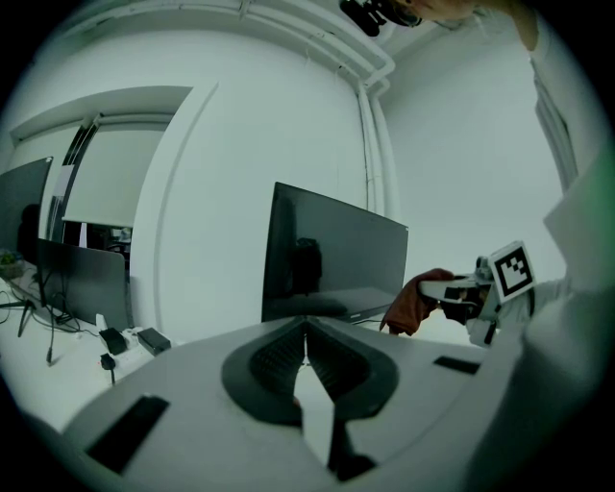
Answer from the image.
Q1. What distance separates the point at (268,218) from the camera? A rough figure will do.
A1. 561 millimeters

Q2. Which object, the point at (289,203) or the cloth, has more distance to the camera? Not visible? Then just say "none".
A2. the point at (289,203)

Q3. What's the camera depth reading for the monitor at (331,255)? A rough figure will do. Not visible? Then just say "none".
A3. 395 millimeters

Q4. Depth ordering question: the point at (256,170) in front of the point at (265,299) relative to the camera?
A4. no

